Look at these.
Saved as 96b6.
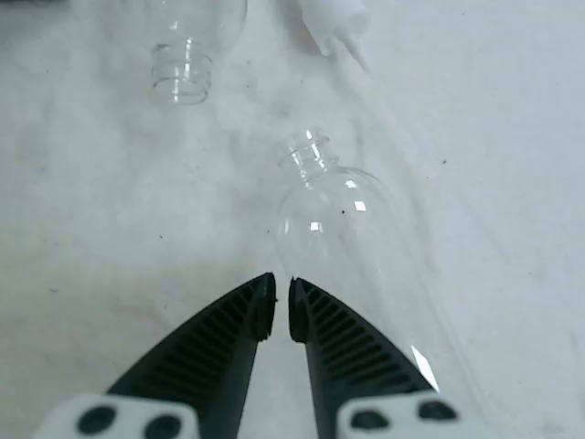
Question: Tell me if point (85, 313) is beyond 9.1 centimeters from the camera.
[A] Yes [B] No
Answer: [A] Yes

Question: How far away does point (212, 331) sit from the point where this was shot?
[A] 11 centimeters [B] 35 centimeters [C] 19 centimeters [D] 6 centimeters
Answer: [A] 11 centimeters

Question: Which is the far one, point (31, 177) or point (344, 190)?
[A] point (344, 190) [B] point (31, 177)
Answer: [A] point (344, 190)

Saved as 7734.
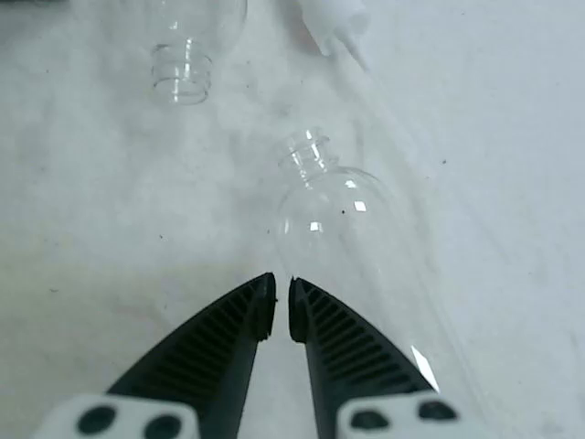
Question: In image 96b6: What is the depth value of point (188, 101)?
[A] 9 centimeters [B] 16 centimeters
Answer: [B] 16 centimeters

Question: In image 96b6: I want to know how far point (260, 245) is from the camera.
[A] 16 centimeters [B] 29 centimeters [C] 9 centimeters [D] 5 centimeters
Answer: [A] 16 centimeters

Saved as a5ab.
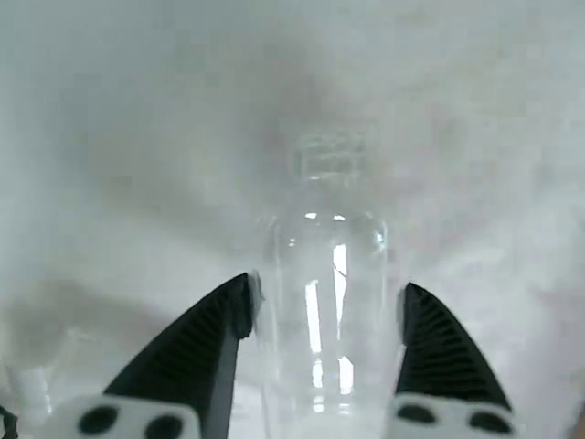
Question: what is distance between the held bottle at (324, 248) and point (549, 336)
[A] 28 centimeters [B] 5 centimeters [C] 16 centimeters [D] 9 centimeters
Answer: [D] 9 centimeters

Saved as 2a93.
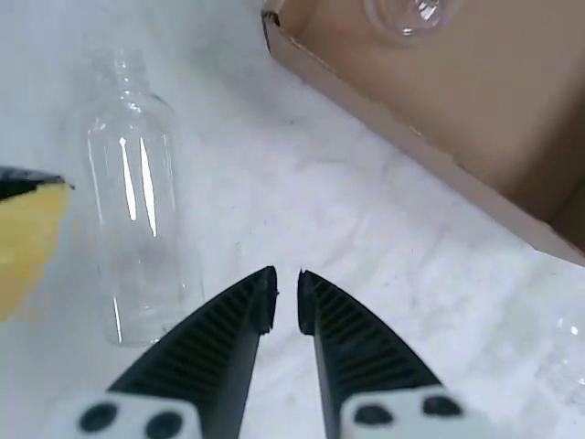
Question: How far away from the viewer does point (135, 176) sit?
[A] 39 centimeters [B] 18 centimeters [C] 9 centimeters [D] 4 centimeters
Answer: [B] 18 centimeters

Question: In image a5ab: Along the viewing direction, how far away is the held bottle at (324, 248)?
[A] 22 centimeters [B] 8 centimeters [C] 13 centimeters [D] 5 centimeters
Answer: [C] 13 centimeters

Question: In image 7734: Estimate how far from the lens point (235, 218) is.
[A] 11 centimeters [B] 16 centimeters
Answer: [B] 16 centimeters

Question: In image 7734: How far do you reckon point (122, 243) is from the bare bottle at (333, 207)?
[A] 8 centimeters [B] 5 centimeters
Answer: [A] 8 centimeters

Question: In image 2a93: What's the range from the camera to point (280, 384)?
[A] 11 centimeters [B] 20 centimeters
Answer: [B] 20 centimeters

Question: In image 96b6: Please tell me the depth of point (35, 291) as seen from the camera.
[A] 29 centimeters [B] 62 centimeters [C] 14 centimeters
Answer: [C] 14 centimeters

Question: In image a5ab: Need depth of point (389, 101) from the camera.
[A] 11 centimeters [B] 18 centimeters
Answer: [A] 11 centimeters

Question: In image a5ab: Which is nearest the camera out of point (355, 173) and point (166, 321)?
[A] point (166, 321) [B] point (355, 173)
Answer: [B] point (355, 173)

